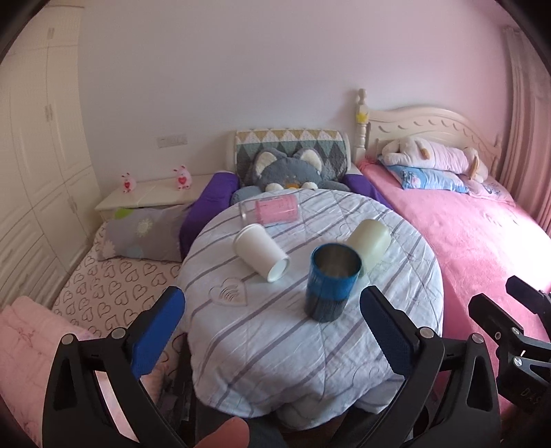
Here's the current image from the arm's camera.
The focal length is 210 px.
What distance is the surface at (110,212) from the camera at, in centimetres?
125.9

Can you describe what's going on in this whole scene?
A robot's gripper with black finger pads reaches toward a few objects, including a dark blue cup and some pale ones, resting on striped fabric. Behind them is a bedroom with a grey stuffed toy, pink bedding and a cream headboard. White cabinets stand along the left side.

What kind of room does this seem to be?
A bedroom

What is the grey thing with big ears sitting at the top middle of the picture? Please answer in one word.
Toy

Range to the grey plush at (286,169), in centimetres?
109.9

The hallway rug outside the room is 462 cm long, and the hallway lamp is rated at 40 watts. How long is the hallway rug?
The hallway rug is 462 cm long.

